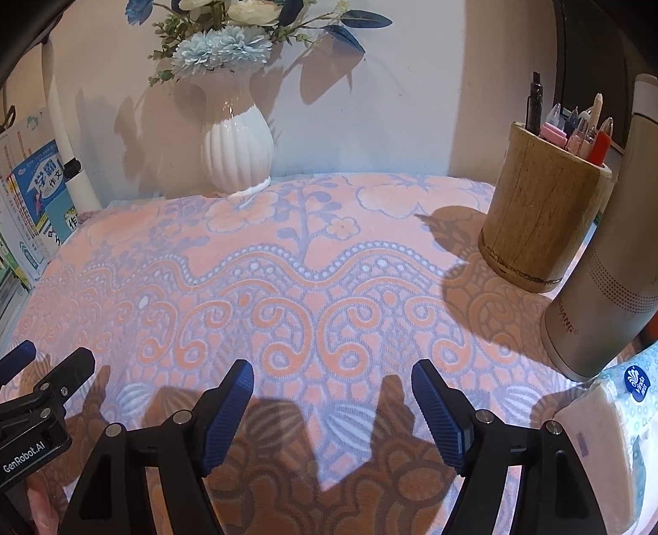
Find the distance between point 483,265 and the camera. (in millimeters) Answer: 191 mm
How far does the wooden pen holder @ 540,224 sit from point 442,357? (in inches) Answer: 4.7 in
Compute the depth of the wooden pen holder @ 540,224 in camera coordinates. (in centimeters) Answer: 13.9 cm
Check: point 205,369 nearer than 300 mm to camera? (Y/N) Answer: Y
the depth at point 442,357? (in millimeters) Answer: 135 mm
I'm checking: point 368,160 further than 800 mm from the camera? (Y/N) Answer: N
